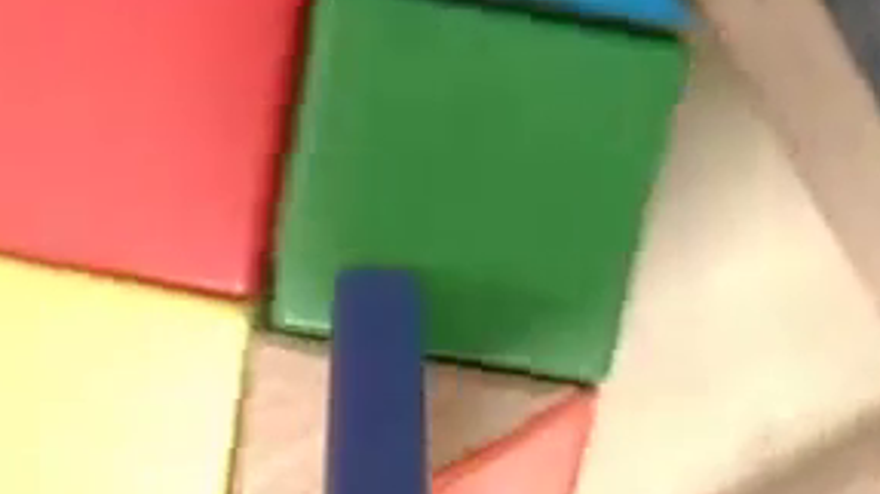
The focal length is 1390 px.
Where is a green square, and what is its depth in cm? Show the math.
Position in the image: (476, 148)
Endpoints: (443, 358), (505, 10)
Span in the image = sqrt((505 - 443)^2 + (358 - 10)^2) = 353 px
Actual span ≈ 3.8 cm
Depth = focal length * actual span / span in the image = 1390 * 3.8 / 353 = 15.0 cm
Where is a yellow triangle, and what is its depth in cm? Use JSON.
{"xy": [35, 418], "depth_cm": 16.2}
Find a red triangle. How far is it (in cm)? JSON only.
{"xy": [41, 72], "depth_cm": 14.6}
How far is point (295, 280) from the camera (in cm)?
15.2
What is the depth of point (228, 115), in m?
0.146
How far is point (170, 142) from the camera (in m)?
0.147
